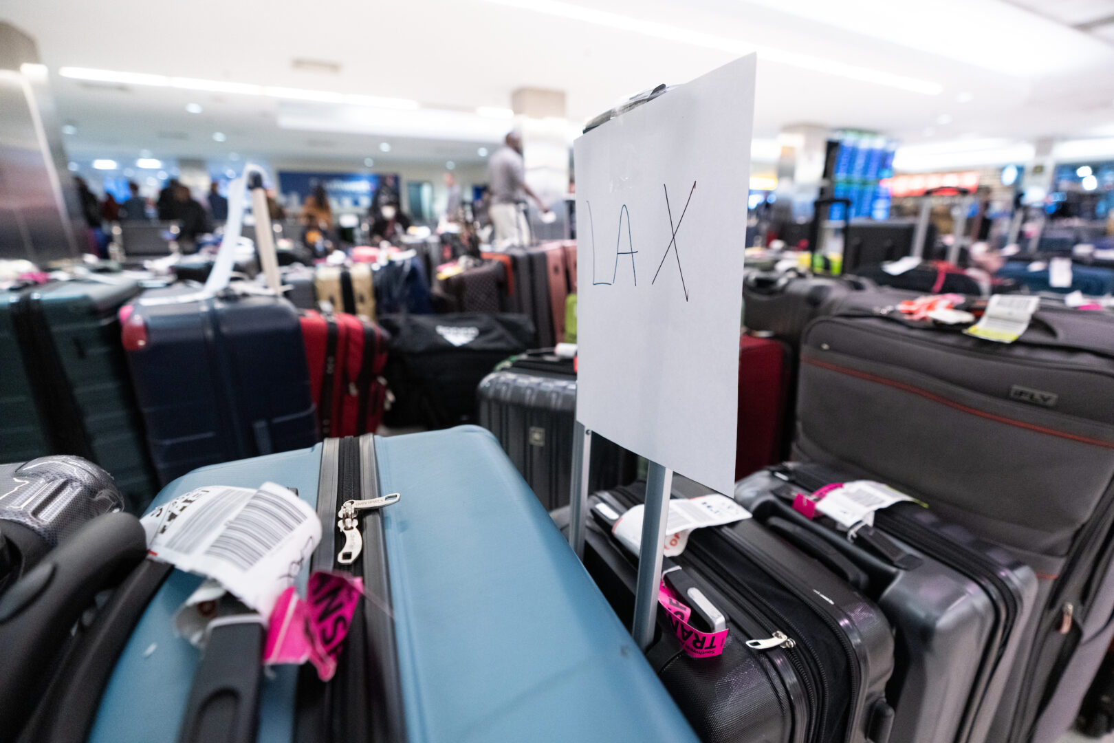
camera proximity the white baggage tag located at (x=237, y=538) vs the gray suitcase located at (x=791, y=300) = white baggage tag
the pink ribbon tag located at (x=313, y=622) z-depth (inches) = 18
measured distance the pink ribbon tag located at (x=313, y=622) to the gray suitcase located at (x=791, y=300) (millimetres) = 1380
